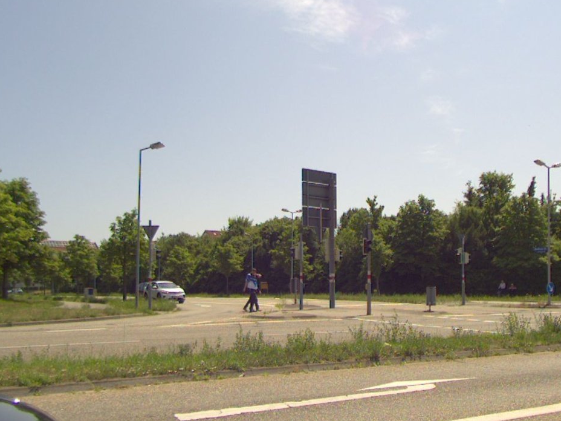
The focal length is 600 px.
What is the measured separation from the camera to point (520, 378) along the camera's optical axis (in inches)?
331

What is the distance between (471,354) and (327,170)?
20921 millimetres

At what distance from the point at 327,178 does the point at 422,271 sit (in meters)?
35.4

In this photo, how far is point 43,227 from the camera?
40199 millimetres

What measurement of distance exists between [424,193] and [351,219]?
16.0 metres

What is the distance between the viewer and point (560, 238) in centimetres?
5750

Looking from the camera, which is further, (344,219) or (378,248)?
(344,219)

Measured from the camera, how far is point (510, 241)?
56.8 m

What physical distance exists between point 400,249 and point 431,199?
6.34 meters

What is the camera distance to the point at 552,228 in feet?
205

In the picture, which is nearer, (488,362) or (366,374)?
(366,374)

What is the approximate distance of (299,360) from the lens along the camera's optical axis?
9.24 m

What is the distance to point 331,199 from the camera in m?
30.8

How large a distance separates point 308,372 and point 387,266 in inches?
2217

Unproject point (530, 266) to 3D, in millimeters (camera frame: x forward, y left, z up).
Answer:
(56721, -24163, -5202)

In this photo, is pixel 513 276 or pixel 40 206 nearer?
pixel 40 206

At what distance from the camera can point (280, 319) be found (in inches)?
729

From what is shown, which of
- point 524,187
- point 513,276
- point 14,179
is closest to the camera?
point 14,179

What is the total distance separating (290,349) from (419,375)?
2.40 m

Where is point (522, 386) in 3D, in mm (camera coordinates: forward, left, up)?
(7780, -3267, -2277)

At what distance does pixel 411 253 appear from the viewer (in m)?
60.0

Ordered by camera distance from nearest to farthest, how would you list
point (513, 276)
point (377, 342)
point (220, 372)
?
1. point (220, 372)
2. point (377, 342)
3. point (513, 276)

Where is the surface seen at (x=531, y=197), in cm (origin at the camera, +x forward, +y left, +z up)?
(5780, -2451, 118)
